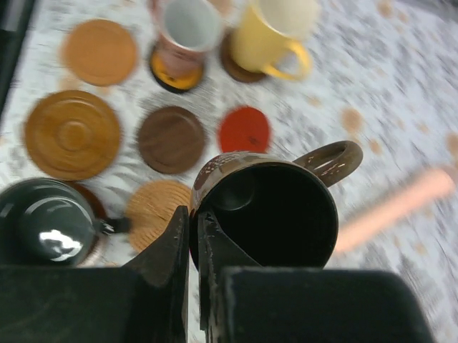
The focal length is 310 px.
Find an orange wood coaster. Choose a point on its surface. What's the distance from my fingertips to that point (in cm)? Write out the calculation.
Where the fingertips would meet: pixel (194, 213), depth ≈ 14.9 cm
Orange wood coaster: pixel (71, 126), depth ≈ 36.4 cm
Forward = object depth − fingertip depth = 36.4 − 14.9 = 21.5 cm
Right of the fingertips ≈ -14.6 cm
Down from the fingertips ≈ -7.5 cm
Straight-line distance = √(forward² + right² + down²) = √(21.5² + (-14.6)² + (-7.5)²) = 27.0 cm
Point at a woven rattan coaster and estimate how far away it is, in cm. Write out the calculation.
Location: (160, 196)
Opposite edges: (129, 233), (177, 182)
Size in pixels = √((177 − 129)² + (233 − 182)²) = 70 px
Physical size ≈ 8.3 cm
Depth = focal length × physical size / size in pixels = 310 × 8.3 / 70 = 36.8 cm
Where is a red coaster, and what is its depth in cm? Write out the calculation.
Location: (245, 131)
Opposite edges: (219, 129), (270, 130)
Size in pixels = √((270 − 219)² + (130 − 129)²) = 51 px
Physical size ≈ 7.3 cm
Depth = focal length × physical size / size in pixels = 310 × 7.3 / 51 = 44.4 cm
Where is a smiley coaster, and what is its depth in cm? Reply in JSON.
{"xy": [181, 85], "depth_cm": 41.0}
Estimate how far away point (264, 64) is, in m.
0.401
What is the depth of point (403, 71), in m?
0.511
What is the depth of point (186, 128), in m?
0.398
